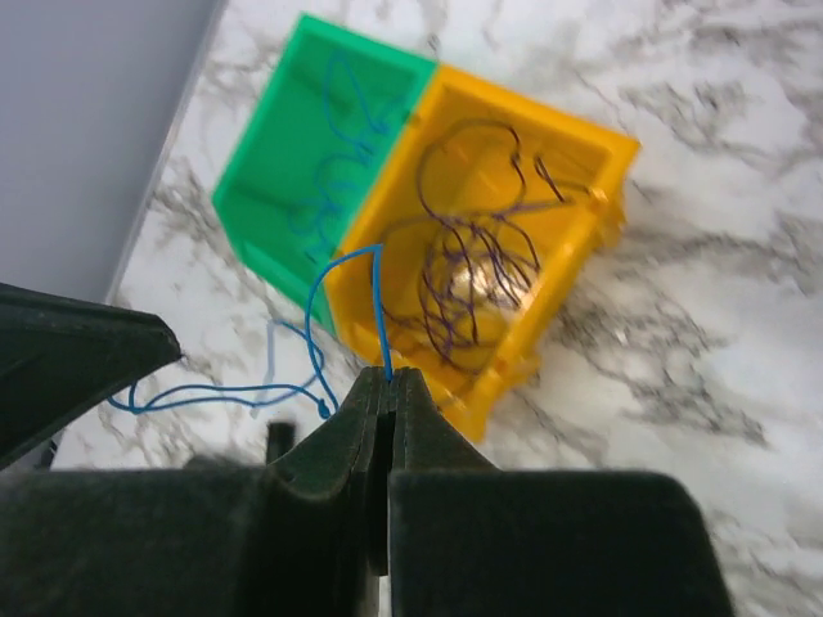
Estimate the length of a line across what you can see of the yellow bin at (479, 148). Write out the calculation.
Physical span ≈ 13.3 cm
Opposite edges: (371, 191), (564, 295)
Span in pixels = √((564 − 371)² + (295 − 191)²) = 219 px
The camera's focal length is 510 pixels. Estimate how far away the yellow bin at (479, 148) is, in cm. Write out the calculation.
Depth = focal length × physical span / span in pixels = 510 × 13.3 / 219 = 31.0 cm
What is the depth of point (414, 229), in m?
0.32
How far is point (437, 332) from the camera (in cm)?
34.1
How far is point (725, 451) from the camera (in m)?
0.27
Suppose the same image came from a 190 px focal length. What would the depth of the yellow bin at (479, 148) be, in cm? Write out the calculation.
Depth = focal length × physical span / span in pixels = 190 × 13.3 / 219 = 11.5 cm
